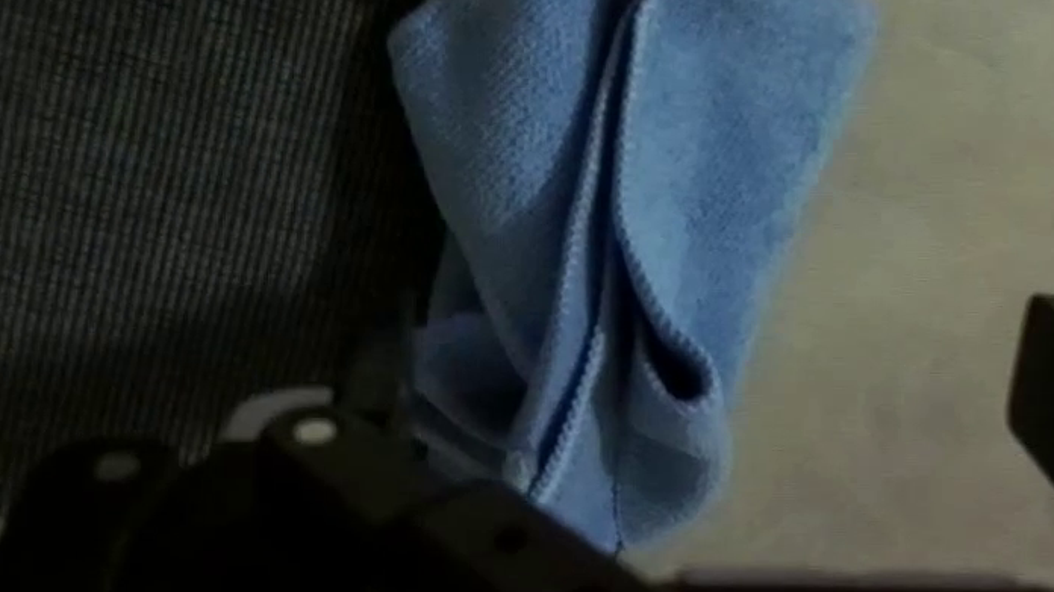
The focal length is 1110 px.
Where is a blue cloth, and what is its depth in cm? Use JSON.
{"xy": [621, 81], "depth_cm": 23.1}
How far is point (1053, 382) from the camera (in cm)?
15.0
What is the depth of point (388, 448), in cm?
11.3
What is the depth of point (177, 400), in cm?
28.1
